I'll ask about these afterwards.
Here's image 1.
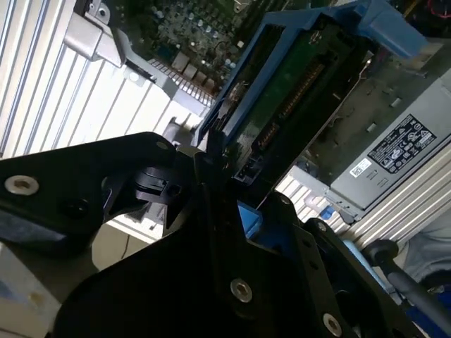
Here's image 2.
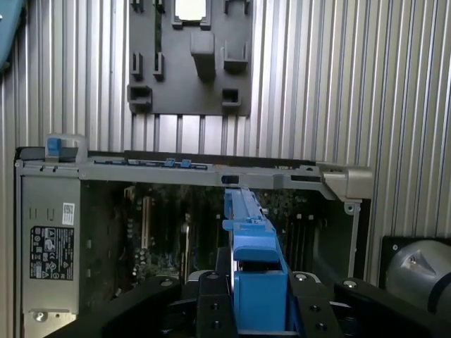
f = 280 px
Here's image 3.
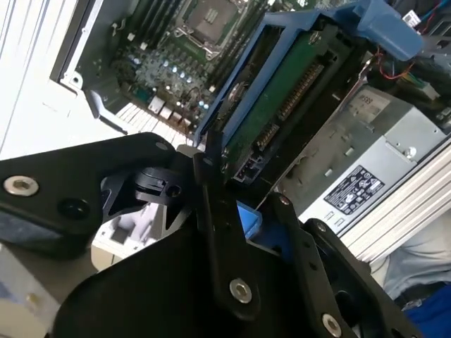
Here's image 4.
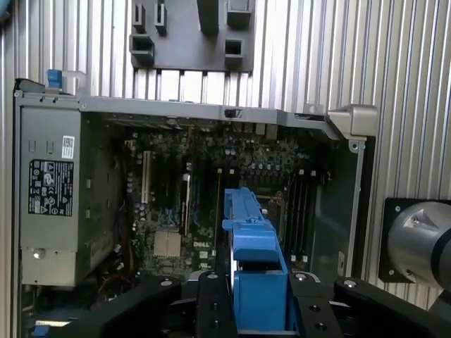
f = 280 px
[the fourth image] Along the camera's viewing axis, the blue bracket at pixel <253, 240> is twelve centimetres out.
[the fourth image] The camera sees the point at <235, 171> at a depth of forty-seven centimetres.
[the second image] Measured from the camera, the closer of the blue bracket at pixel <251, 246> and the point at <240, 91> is the blue bracket at pixel <251, 246>.
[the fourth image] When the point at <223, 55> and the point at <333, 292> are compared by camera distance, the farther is the point at <223, 55>.
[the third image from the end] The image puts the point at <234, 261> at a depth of twelve centimetres.
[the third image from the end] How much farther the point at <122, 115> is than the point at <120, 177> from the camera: sixteen centimetres.
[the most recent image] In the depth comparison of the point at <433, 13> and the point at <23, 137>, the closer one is the point at <23, 137>.
